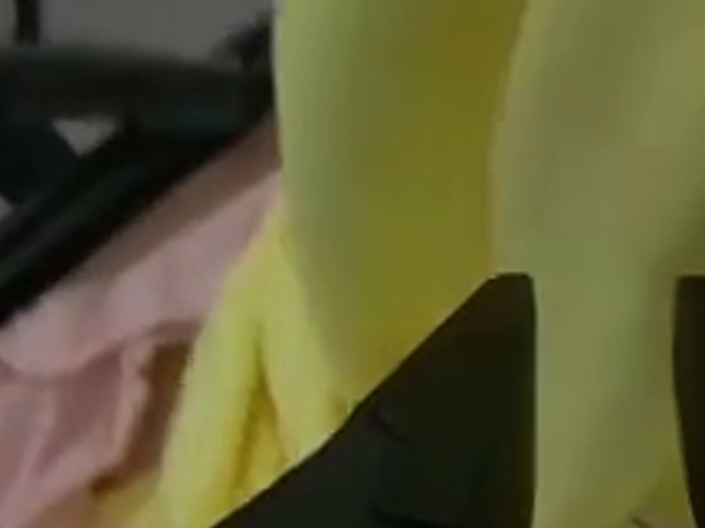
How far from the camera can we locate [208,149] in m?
0.342

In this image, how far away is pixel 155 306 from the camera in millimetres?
323

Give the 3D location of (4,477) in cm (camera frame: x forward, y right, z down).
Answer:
(31.8, -9.4, 5.8)

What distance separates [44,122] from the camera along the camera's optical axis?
34.2 centimetres

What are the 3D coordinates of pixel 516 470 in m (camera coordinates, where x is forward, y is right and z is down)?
(0.080, 0.012, 0.015)

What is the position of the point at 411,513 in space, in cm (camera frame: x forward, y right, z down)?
(6.3, 0.4, 1.4)

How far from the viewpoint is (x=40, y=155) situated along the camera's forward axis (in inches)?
13.70

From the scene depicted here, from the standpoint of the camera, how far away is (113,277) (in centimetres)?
33.2

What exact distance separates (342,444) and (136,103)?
0.272m

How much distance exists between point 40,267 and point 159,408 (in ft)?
0.197

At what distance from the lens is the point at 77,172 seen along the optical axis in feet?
1.125

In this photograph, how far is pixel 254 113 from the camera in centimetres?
33.8

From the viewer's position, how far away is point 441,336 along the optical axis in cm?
9.0

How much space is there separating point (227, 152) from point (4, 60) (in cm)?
7.1

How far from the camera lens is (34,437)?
31.8cm
